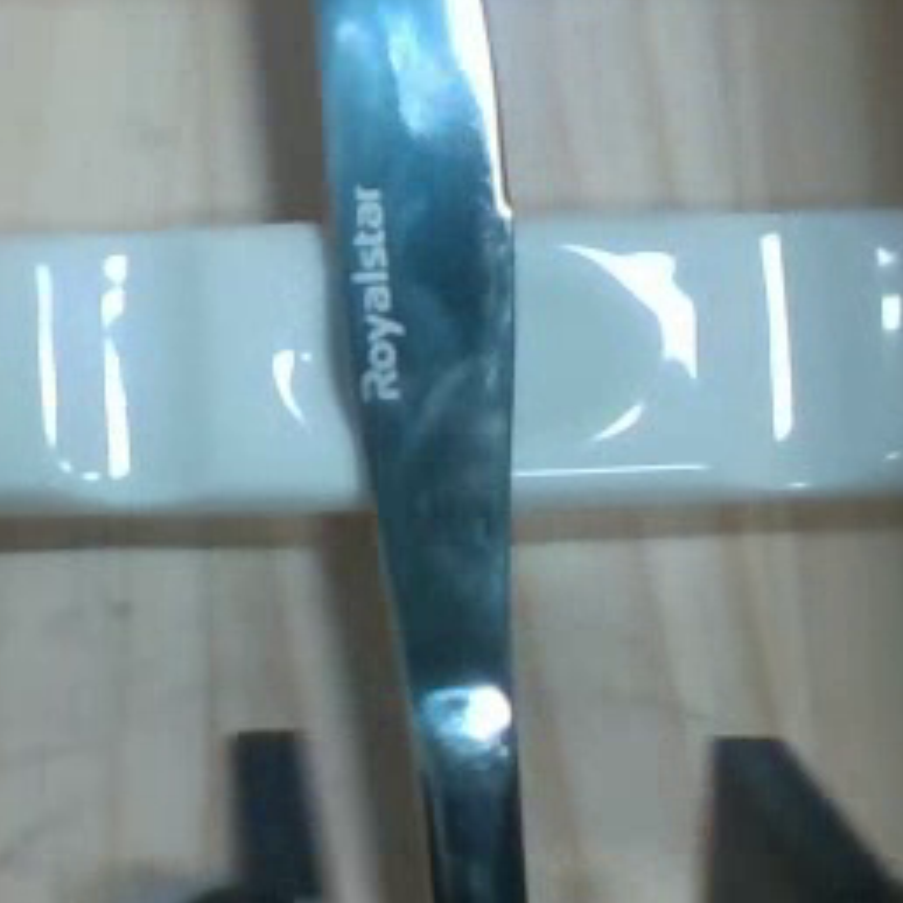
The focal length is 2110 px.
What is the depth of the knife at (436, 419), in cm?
23.8
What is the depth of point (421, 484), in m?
0.234
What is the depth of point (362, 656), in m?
0.239
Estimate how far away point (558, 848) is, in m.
0.234
